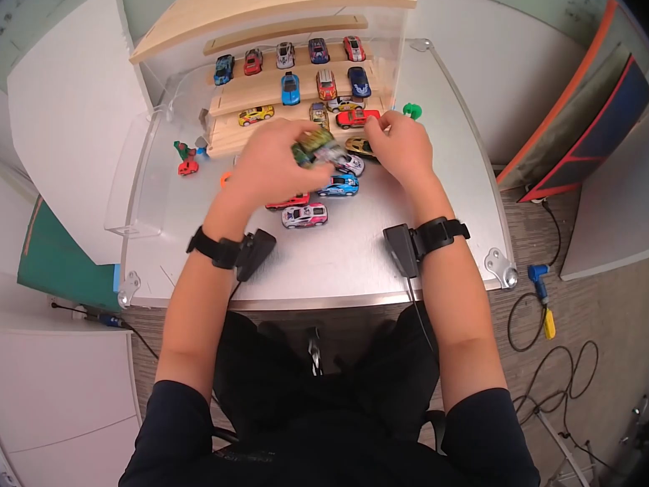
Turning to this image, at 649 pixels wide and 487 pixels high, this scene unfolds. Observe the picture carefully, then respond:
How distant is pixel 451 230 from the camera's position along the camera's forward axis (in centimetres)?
29.0

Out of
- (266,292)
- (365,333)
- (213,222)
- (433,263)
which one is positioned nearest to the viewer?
(213,222)

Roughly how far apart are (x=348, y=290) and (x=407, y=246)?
0.10 m

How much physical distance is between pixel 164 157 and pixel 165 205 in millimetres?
118

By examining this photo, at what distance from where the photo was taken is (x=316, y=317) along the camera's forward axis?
1.01 meters

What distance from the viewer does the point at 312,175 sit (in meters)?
0.28

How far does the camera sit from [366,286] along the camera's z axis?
34.6 centimetres

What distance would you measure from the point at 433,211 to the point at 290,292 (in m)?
0.22

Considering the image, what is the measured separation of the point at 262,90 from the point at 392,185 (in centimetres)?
28.4

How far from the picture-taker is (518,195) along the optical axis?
3.615ft

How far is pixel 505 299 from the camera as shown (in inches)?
39.09

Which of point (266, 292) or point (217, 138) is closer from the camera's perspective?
point (266, 292)

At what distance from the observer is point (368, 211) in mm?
373

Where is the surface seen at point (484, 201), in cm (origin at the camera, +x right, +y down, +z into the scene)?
(26.8, -6.8, 36.6)

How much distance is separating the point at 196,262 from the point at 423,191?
28.5 cm

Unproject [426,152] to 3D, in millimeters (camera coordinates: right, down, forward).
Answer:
(138, -121, 309)

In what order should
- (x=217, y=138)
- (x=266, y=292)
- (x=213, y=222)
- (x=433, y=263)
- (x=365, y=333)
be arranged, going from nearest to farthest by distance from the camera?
(x=213, y=222), (x=433, y=263), (x=266, y=292), (x=217, y=138), (x=365, y=333)

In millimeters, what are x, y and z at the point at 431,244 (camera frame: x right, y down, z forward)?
(133, 1, 301)

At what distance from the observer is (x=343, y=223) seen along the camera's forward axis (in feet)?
1.22

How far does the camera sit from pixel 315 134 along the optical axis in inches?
12.35

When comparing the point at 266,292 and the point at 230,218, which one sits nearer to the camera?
the point at 230,218

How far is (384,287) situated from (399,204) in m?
0.13
